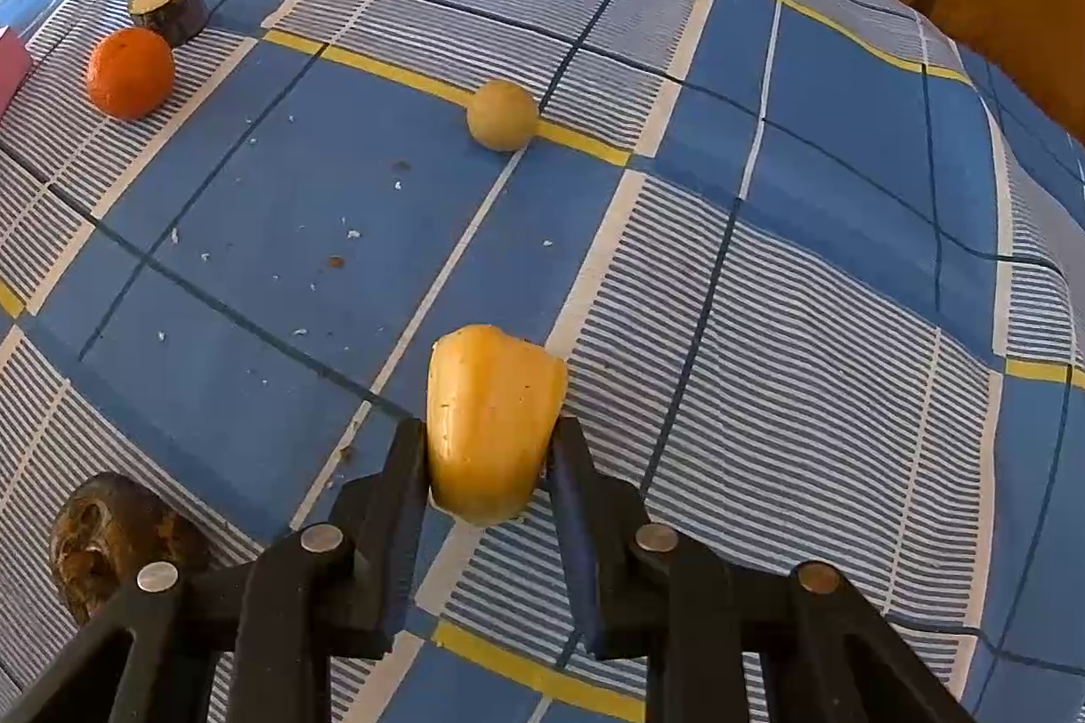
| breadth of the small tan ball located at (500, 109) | 2.3 cm |
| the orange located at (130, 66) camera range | 16.7 cm |
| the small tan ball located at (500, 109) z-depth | 17.0 cm |
